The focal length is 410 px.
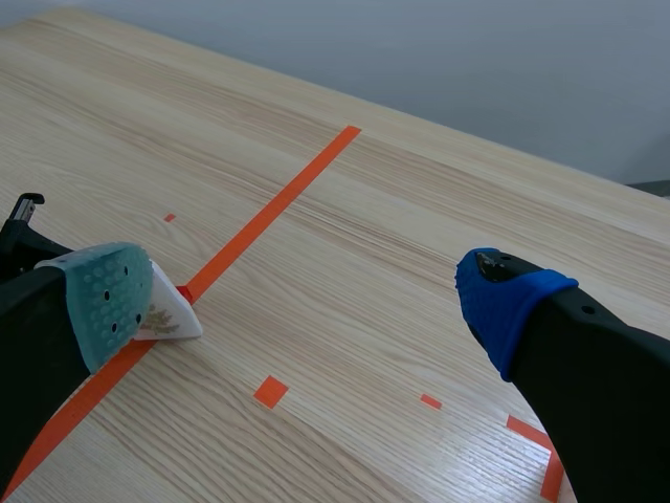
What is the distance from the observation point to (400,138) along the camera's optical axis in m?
0.506

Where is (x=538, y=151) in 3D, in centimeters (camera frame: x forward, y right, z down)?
(122.8, 59.5, -29.5)

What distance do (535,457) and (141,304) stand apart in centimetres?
29.0

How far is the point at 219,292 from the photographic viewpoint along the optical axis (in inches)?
14.34

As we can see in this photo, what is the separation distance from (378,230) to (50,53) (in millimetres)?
613

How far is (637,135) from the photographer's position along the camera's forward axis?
121.7 cm

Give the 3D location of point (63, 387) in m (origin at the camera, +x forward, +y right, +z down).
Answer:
(0.087, -0.060, 0.030)

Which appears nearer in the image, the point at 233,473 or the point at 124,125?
the point at 233,473

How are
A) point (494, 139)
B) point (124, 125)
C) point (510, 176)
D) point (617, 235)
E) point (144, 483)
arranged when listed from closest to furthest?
point (144, 483)
point (617, 235)
point (510, 176)
point (124, 125)
point (494, 139)

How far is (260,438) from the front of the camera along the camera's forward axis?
28.9 cm

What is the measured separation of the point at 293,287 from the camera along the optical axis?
14.55 inches

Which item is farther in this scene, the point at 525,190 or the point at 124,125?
the point at 124,125

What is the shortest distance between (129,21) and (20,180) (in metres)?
0.508

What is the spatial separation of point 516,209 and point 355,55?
649 mm

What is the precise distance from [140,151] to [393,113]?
31.8 cm

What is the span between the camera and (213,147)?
49.1cm

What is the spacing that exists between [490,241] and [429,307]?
0.339ft

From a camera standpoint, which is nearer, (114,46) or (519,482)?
(519,482)

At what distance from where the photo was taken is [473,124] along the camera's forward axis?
1120 millimetres

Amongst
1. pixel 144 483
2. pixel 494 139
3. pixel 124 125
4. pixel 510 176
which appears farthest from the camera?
pixel 494 139

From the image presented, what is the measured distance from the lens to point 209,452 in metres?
0.283

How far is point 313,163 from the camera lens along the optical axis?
1.555ft

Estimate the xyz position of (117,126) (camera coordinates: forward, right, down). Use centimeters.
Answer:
(51.7, -28.5, -15.7)
